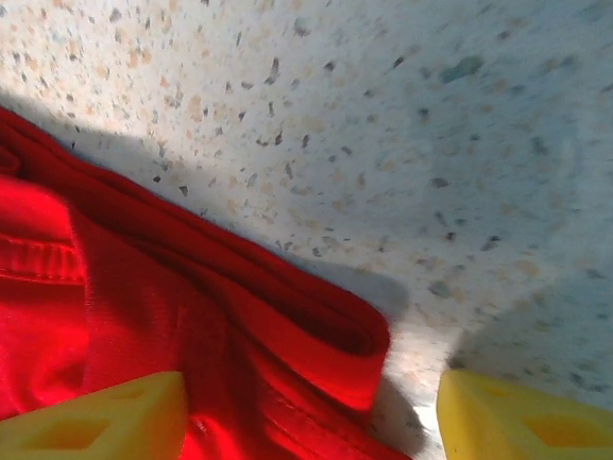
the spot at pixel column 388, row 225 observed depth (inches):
3.5
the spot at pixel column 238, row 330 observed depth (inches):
4.1
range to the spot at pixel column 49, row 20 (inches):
4.3
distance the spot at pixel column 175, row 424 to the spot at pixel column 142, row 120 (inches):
2.9
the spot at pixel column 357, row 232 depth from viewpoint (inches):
3.6
